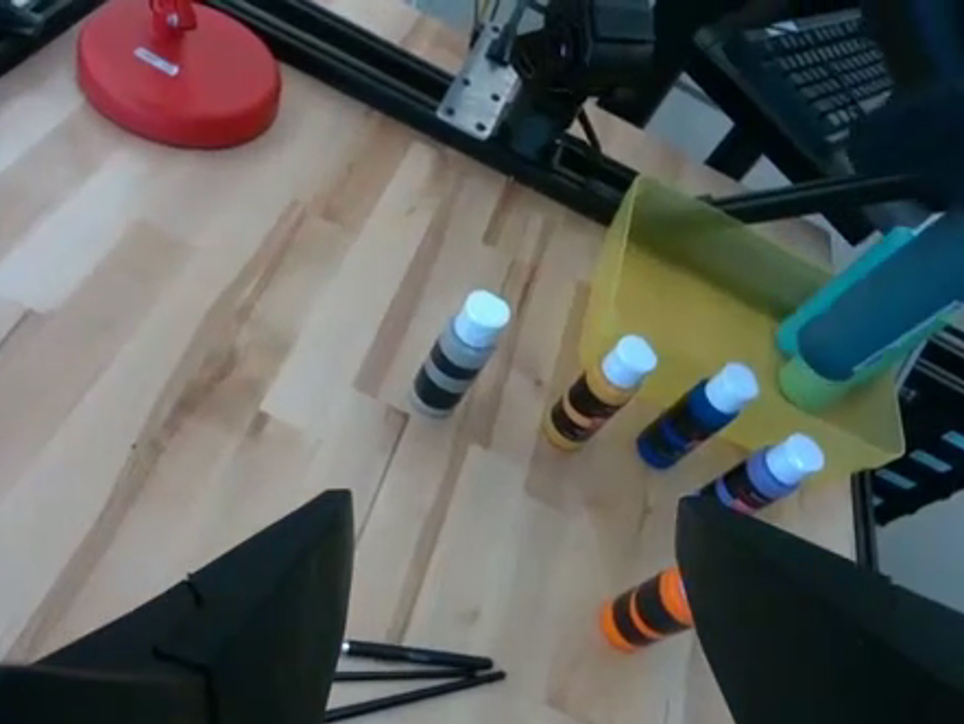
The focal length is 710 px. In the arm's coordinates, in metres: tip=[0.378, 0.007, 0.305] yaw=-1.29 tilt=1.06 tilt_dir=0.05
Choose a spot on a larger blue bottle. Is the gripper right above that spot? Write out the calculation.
Larger blue bottle: pixel (884, 295)
Going straight down, the gripper lands: below the picture
Offset right in the picture: about 0.322 m
Offset up in the picture: about 0.272 m
Picture right, in the arm's axes = (cos(yaw), sin(yaw)) = (cos(-1.29), sin(-1.29)) = (0.277, -0.961)
Picture up, in the arm's axes = (-sin(yaw), cos(yaw)) = (0.961, 0.277)
Move = offset right * picture right + offset up * picture up = 0.322 * (0.277, -0.961) + 0.272 * (0.961, 0.277) = (0.351, -0.234) m
New position = tip + move = (0.378, 0.007) + (0.351, -0.234) = (0.729, -0.227) m
Length of the move = sqrt(0.351^2 + (-0.234)^2) = 0.422 m
Lined up (within 0.02 m)? 0.422 >= 0.02, so no
